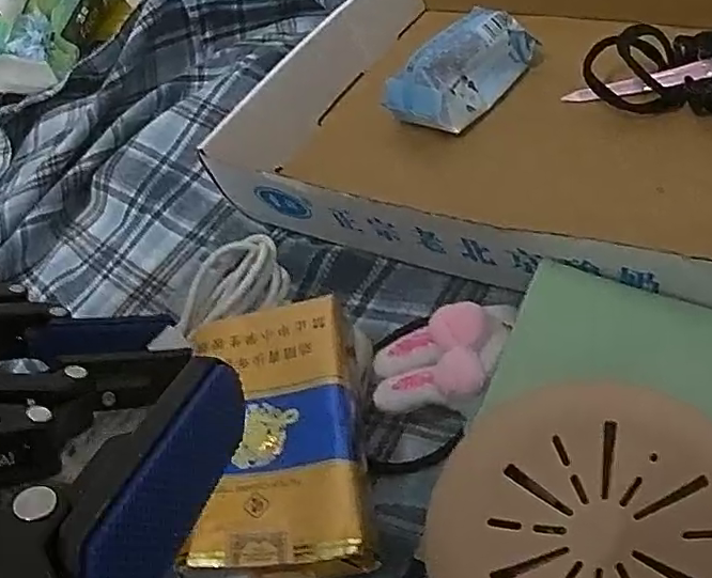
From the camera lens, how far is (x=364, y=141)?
31.3 cm

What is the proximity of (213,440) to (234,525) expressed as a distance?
74 millimetres

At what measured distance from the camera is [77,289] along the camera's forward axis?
0.330 m

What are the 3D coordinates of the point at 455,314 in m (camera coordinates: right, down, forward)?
(0.029, 0.008, 0.189)

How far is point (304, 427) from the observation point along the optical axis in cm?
18.2

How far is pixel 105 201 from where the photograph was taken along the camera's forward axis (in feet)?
1.236

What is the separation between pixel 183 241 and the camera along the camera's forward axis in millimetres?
326

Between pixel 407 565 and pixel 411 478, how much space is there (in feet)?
0.094

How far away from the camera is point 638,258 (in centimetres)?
17.1

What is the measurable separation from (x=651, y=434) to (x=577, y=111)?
17.8 centimetres

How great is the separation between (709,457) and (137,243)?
288 millimetres

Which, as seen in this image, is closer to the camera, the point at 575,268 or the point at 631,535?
the point at 631,535

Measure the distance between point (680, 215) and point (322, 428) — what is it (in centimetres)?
14.7

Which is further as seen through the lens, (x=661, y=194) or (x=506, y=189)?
(x=506, y=189)

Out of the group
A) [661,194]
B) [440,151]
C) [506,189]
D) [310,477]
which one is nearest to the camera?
[310,477]

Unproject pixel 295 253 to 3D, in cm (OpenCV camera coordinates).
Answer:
(-2.6, -1.4, 27.7)

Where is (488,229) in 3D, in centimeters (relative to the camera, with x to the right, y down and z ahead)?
(4.0, -1.8, 19.7)

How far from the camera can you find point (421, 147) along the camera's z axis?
0.295 meters

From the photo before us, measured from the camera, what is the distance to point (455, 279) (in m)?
0.241

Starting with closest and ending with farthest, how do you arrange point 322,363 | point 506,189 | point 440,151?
1. point 322,363
2. point 506,189
3. point 440,151

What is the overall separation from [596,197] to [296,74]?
162mm

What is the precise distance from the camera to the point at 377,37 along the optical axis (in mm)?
351

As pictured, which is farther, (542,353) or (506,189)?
(506,189)
